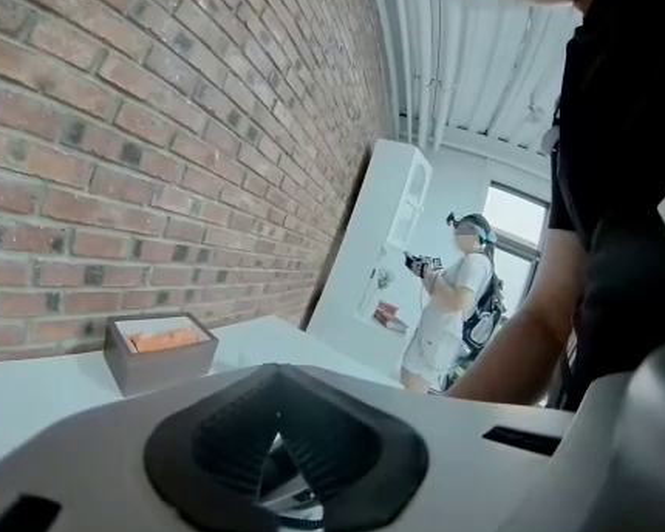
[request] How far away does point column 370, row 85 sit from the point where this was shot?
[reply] About 1.234 m.
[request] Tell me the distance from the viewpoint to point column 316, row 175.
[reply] About 0.989 m.
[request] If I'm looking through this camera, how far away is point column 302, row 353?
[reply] About 0.793 m.
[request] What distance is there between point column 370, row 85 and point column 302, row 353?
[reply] About 1.519 m.
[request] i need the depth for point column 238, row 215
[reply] About 0.619 m.
